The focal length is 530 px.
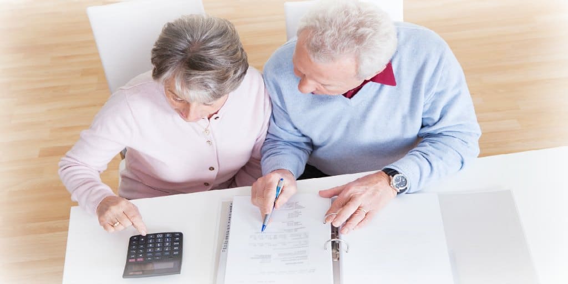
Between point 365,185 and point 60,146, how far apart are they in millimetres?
2071

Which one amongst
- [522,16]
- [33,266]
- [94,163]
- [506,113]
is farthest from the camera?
[522,16]

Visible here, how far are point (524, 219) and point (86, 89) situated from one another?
2683mm

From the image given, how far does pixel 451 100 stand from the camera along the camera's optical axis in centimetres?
162

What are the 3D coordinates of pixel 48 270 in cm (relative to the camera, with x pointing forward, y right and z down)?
(240, -107, 58)

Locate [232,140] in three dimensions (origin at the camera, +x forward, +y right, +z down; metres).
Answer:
(1.73, -0.17, 0.00)

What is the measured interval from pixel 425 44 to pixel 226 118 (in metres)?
0.65

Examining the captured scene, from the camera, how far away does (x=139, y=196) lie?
1.88 metres

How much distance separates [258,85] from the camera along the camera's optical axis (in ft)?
5.56

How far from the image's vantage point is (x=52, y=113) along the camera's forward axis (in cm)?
313

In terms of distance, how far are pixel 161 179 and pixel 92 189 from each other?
0.32 meters

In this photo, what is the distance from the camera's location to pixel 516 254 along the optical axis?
133cm

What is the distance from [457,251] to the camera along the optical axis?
1.35 meters

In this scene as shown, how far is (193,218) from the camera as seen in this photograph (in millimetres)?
1521

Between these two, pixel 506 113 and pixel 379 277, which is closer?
pixel 379 277

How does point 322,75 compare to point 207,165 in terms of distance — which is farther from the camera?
point 207,165

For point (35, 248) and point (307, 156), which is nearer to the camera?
point (307, 156)

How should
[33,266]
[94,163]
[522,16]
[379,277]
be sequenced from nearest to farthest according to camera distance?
[379,277], [94,163], [33,266], [522,16]

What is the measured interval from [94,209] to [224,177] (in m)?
0.50

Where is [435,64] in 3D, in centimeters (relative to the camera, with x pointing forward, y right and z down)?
(157, 45, -23)

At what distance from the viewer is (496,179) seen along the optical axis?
1.51 metres

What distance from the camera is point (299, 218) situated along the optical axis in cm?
145

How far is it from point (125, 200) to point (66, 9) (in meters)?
2.93
